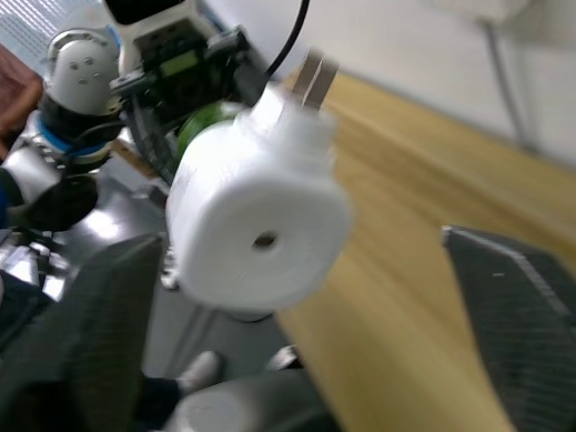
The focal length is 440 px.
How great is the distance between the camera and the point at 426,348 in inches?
14.99

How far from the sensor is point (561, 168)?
404 mm

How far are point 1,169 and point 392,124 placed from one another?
17.09 inches

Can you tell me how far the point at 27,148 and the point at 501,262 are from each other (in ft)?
1.223

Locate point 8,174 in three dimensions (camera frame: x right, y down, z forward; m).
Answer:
(-0.228, -0.033, 0.338)

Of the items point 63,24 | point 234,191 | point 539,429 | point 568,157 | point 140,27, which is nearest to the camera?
point 539,429

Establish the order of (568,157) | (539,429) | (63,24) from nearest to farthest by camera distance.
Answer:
1. (539,429)
2. (63,24)
3. (568,157)

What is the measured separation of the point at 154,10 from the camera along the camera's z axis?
0.682 ft

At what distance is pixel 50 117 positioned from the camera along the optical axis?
328mm

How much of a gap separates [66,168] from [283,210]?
307 millimetres

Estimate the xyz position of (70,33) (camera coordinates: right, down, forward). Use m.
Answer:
(-0.156, -0.130, 0.295)

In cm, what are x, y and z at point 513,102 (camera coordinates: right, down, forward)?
(21.3, -10.7, 41.2)

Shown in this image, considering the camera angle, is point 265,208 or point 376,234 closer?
point 265,208

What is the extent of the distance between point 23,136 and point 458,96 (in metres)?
0.436

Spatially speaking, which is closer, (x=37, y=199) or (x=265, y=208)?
(x=265, y=208)

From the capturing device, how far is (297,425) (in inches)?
19.42

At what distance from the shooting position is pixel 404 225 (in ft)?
1.514

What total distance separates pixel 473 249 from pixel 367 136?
0.497 meters

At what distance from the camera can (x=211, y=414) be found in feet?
1.510

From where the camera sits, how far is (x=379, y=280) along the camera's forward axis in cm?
44.3

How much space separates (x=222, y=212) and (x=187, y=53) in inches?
5.61

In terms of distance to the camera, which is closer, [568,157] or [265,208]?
[265,208]

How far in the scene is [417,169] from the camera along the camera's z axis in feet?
1.620
